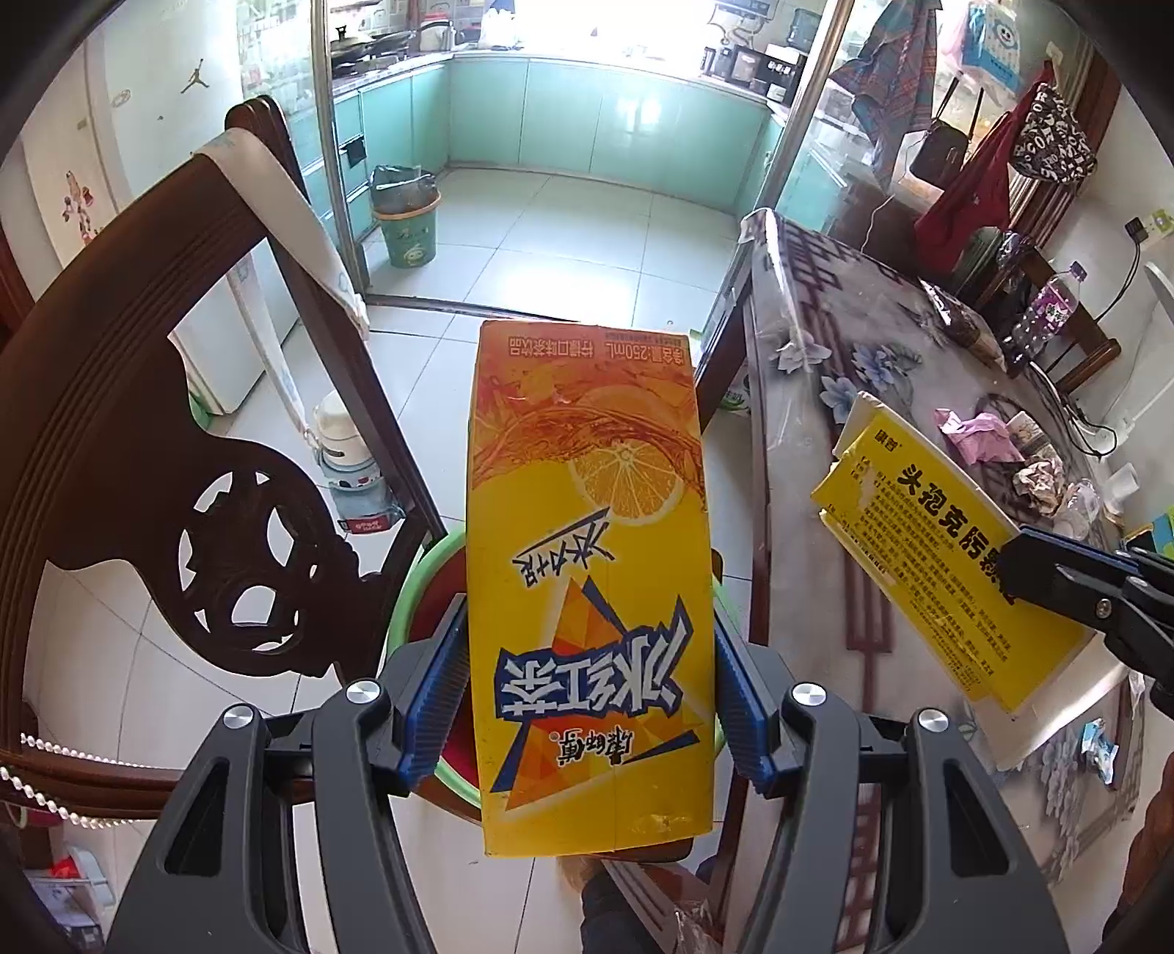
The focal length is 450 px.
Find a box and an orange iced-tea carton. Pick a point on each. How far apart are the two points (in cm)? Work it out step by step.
Box: at (947, 558), depth: about 10.4 cm
Orange iced-tea carton: at (588, 573), depth: about 9.6 cm
Difference in the image plane: about 10.9 cm
Depth difference = 10.4 - 9.6 = 0.8 cm
Distance = sqrt(difference in the image plane^2 + depth difference^2) = sqrt(10.9^2 + 0.8^2) = 10.9 cm
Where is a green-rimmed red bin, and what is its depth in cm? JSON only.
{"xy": [419, 588], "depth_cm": 29.5}
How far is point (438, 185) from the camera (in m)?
1.930
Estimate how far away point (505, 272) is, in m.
1.541
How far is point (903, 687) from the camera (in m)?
0.225
